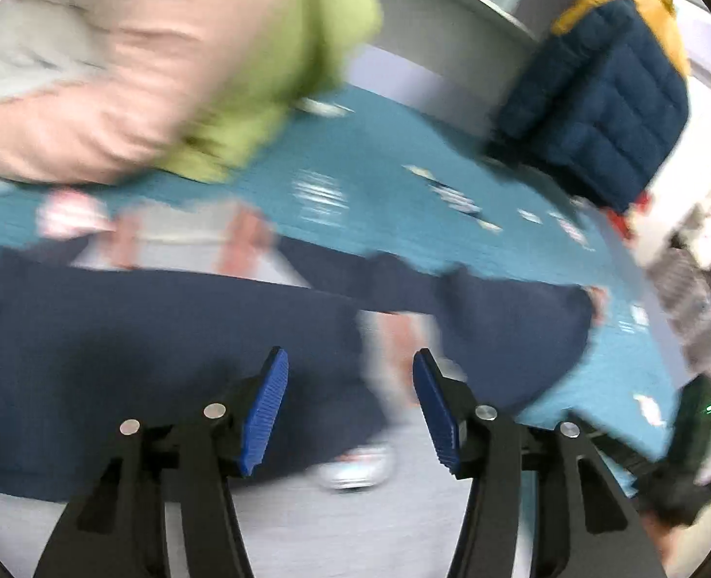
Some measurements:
[request] Which object, point (207, 42) or point (393, 28), has more distance to the camera?
[reply] Point (393, 28) is further.
[request] Let me know the depth of the round chest badge. Measure in meters.
[reply] Its depth is about 0.159 m.
[request] depth from camera for point (118, 257)
Measure in meters.
[reply] It's 0.166 m away.
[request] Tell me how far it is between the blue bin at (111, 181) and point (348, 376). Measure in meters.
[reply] I don't see a blue bin.
